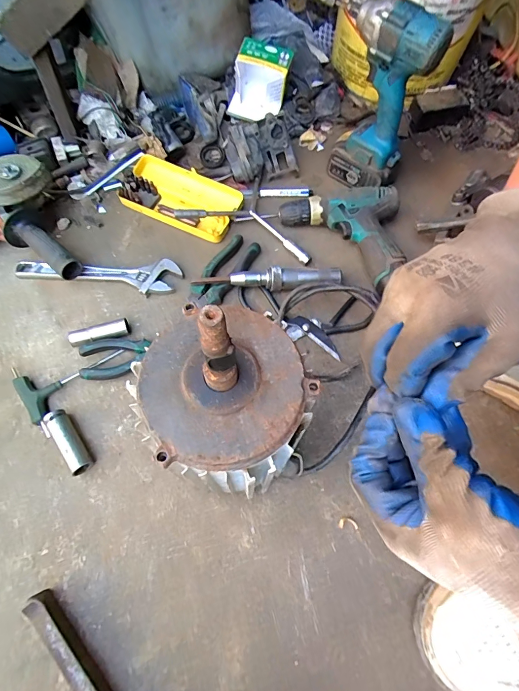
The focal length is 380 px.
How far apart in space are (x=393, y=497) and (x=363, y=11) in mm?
576

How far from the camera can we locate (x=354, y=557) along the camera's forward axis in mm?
426

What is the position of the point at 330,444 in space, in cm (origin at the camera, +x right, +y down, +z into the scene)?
(9.1, 12.7, 48.4)

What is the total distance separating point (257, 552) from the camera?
0.422m

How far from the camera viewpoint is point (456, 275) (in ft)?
0.660

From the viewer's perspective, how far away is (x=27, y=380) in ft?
1.563

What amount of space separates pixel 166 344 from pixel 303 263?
0.361 meters

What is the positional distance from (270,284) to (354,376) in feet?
0.605

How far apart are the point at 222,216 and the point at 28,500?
476 millimetres

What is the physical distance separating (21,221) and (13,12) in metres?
0.232

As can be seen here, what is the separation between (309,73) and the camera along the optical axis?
0.724 m

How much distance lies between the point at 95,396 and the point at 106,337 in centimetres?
8.1

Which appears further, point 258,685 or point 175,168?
point 175,168

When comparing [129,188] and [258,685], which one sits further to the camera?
[129,188]

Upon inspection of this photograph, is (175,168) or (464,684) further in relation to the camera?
(175,168)

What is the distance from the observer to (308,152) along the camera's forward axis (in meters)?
0.720

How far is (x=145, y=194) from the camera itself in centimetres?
63.1

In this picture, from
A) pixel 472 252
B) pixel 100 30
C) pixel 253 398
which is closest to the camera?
pixel 472 252

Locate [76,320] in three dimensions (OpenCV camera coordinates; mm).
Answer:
(-259, -36, 535)

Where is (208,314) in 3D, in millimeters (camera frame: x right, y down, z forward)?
(-28, -17, 211)

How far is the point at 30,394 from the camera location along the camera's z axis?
461 millimetres

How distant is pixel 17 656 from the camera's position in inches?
14.27

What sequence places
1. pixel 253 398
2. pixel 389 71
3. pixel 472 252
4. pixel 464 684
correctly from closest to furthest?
pixel 472 252 < pixel 253 398 < pixel 464 684 < pixel 389 71
